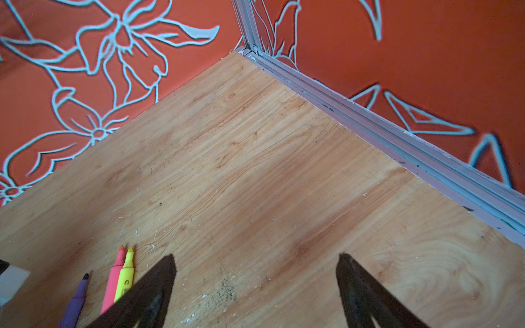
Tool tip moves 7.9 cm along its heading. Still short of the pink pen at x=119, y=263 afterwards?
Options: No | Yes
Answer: Yes
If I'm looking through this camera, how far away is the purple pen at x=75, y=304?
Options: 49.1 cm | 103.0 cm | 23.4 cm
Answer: 23.4 cm
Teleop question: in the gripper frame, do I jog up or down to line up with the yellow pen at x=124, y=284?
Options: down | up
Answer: down
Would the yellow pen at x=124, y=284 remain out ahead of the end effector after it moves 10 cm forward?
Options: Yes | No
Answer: No
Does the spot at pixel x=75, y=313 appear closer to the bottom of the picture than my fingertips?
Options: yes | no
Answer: yes
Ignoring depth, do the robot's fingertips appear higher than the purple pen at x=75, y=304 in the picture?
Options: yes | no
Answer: yes
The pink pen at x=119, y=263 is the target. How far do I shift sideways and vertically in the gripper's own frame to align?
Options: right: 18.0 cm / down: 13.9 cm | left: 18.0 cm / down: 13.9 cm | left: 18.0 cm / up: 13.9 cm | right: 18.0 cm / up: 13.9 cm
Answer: left: 18.0 cm / down: 13.9 cm
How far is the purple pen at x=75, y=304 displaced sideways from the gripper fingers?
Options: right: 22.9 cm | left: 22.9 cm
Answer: left: 22.9 cm
